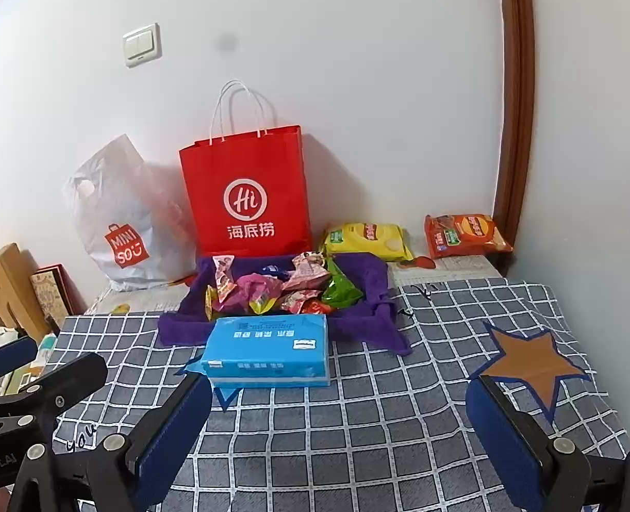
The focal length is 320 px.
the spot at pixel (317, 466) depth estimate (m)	0.268
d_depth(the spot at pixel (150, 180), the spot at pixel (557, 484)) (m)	0.527
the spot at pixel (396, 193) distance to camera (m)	0.692
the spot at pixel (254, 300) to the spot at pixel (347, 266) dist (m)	0.203
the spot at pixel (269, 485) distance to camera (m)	0.254
